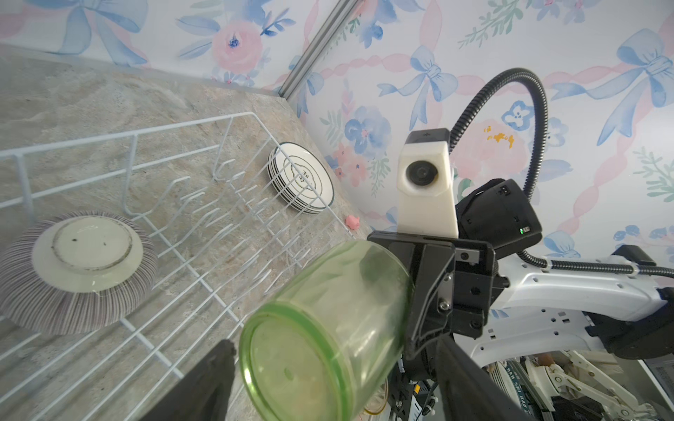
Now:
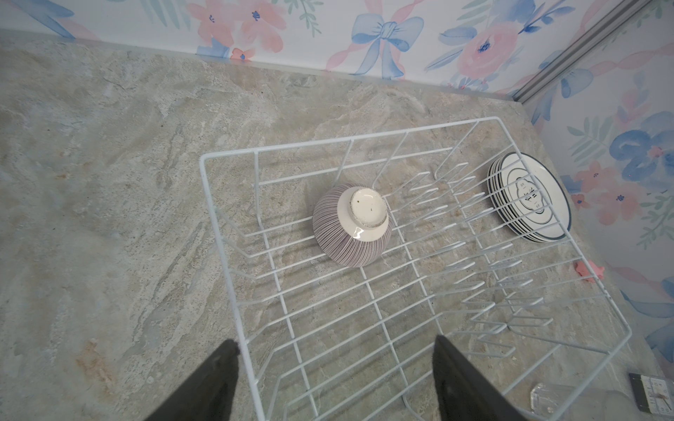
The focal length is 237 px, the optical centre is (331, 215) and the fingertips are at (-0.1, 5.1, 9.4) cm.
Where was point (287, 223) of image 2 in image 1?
out of view
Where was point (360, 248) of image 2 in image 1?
[101, 300]
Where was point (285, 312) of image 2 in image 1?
out of view
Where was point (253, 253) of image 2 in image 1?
out of view
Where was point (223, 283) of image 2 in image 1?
out of view
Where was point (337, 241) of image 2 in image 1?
[50, 308]
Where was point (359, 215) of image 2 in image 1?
[77, 260]
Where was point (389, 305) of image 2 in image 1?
[186, 339]
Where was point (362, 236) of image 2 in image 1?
[98, 284]
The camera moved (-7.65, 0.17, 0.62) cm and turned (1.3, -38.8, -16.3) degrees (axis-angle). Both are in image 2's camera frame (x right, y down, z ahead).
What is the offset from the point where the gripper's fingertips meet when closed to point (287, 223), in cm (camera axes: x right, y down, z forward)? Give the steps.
Same point in image 1: out of view, so can't triangulate
Estimated depth ≈ 31.6 cm
Right of the camera = (x - centre x) × depth / focal length = (287 - 331) × 31.6 / 237 = -5.9 cm
Down from the camera = (y - centre y) × depth / focal length = (223 - 215) × 31.6 / 237 = 1.1 cm
From the fingertips = (right, down, depth) - fingertips = (-5.9, 1.1, 31.6) - (-0.1, 5.1, 9.4) = (-5.8, -4.0, 22.2) cm
Would the fingertips close on that exact spot? no
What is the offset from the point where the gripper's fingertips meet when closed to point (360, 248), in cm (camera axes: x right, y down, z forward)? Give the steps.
Same point in image 1: (101, 300)
Lens distortion: small
With the camera's turn undone = (101, 300) rotated by (-1.3, 38.8, 16.3) degrees = (297, 251)
Parallax in x = 297 - 360 = -63 px
Pixels from centre = 297 - 331 = -34 px
Depth = (focal length × move right - pixels from centre × move ahead) / parallax = (237 × (-7.65) - (-34) × 0.62) / (-63) = (-1813.05 - (-21.08)) / (-63) = -1791.97 / (-63) = 28.4 cm
Right of the camera ≈ 3.5 cm
Down from the camera ≈ 3.7 cm
From the fingertips = (right, down, depth) - fingertips = (3.5, 3.7, 28.4) - (-0.1, 5.1, 9.4) = (3.6, -1.4, 19.0) cm
Would the fingertips close on that exact spot? no
